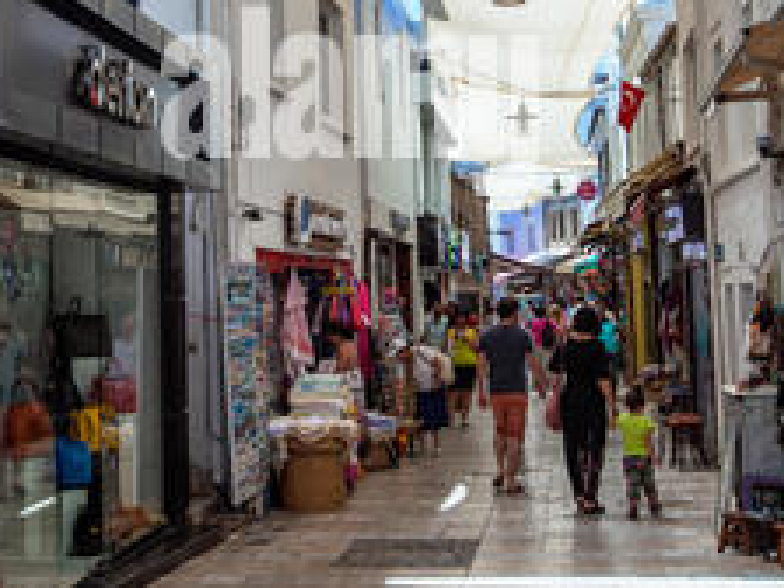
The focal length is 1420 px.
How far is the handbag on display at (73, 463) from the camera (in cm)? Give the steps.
Edges: (67, 435), (67, 492)
Actual size ≈ 35.3 cm
Size in pixels = 492 − 435 = 57 px
Distance = focal length × actual size / size in pixels = 1420 × 35.3 / 57 = 879.4 cm
